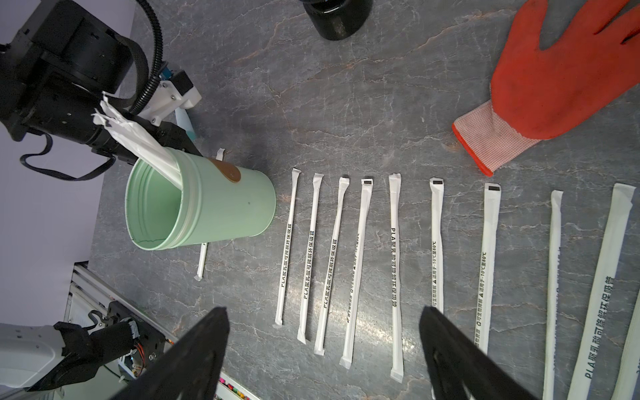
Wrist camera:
Q1. Which of the two, the spot at pixel [521, 304] or the spot at pixel [139, 326], is further from the camera? Answer in a sentence.
A1. Checking the spot at pixel [521, 304] against the spot at pixel [139, 326], the farther from the camera turns out to be the spot at pixel [139, 326].

Q2. Now find how far the spot at pixel [143, 272] is from the spot at pixel [218, 259]. Report lengths in cm. Roughly is fine. Answer in a sentence.
A2. Measured in 3D, the distance from the spot at pixel [218, 259] to the spot at pixel [143, 272] is 23cm.

Q3. Check which of the spot at pixel [459, 343] and the spot at pixel [143, 272] is farther from the camera. Answer in a sentence.
A3. Of the pair the spot at pixel [459, 343] and the spot at pixel [143, 272], the one farther out is the spot at pixel [143, 272].

Q4. which of the spot at pixel [218, 259] and the spot at pixel [339, 170] does the camera see from farther away
Answer in a sentence.
A4. Between the spot at pixel [218, 259] and the spot at pixel [339, 170], the more distant from the lens is the spot at pixel [218, 259].

